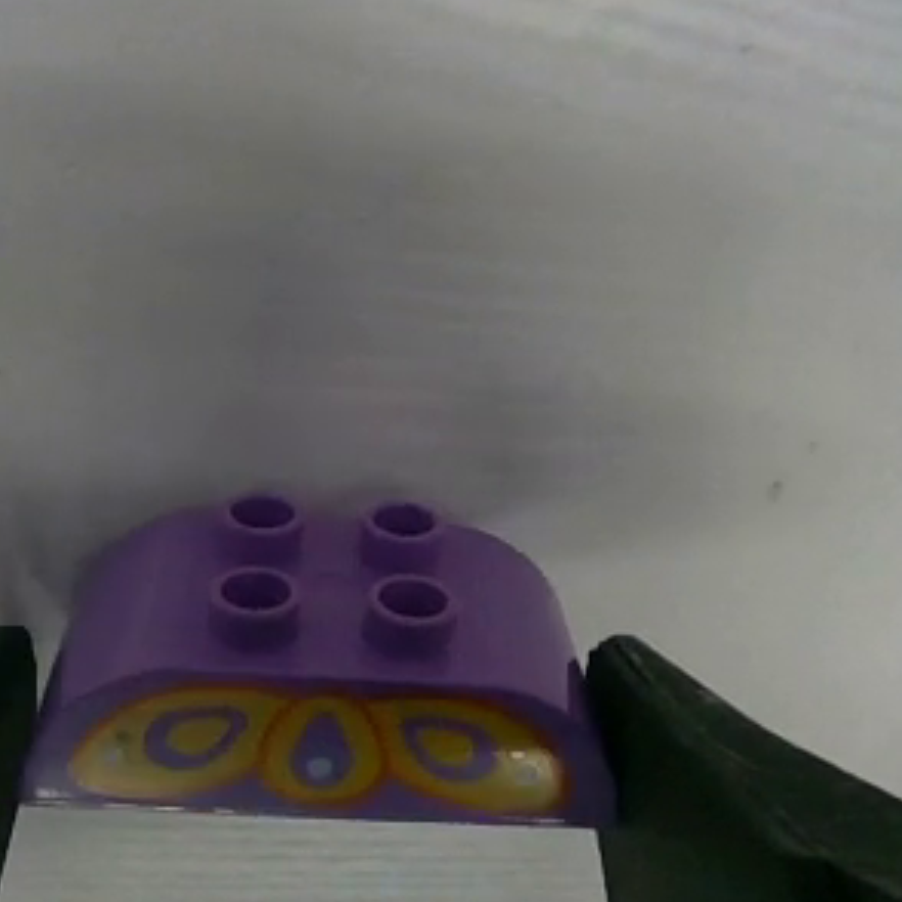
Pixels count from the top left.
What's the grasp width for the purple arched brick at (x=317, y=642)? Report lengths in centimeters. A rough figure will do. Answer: About 5 cm
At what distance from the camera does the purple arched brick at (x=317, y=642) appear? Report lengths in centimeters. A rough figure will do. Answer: About 12 cm
